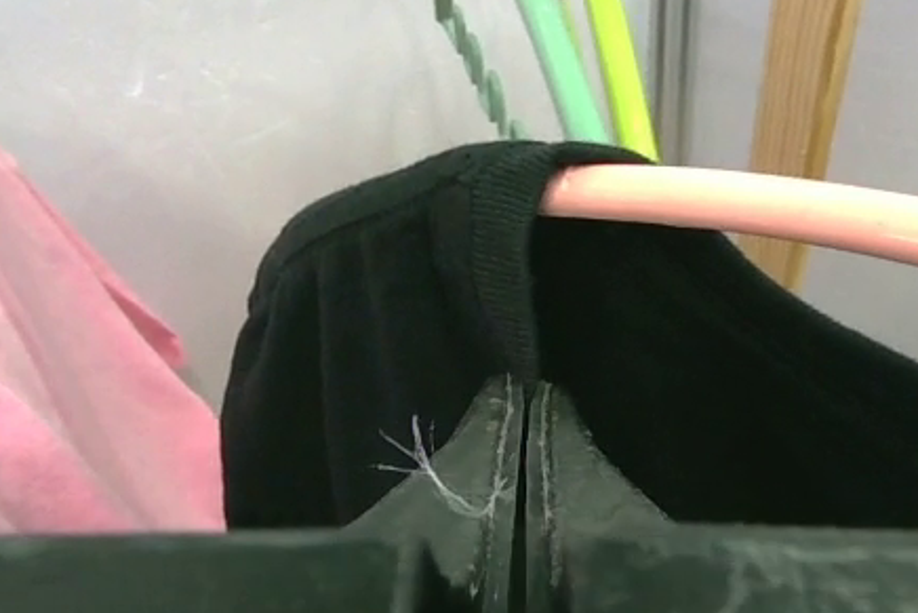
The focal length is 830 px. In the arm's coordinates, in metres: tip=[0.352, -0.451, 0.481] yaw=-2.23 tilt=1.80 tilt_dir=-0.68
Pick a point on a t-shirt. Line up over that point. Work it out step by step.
T-shirt: pixel (417, 285)
Where the gripper would land: (520, 398)
Offset right in the image ≈ -0.020 m
Offset up in the image ≈ 0.020 m
Image right, in the arm's axes = (cos(yaw), sin(yaw)) = (cos(-2.23), sin(-2.23)) = (-0.612, -0.790)
Image up, in the arm's axes = (-sin(yaw), cos(yaw)) = (0.790, -0.612)
Move = offset right × image right + offset up × image up = -0.020 × (-0.612, -0.790) + 0.020 × (0.790, -0.612) = (0.028, 0.004) m
Target = tip + move = (0.352, -0.451) + (0.028, 0.004) = (0.380, -0.447) m
Length of the move = √(0.028² + 0.004²) = 0.028 m
Already lined up (within 0.02 m)? 0.028 ≥ 0.02, so no
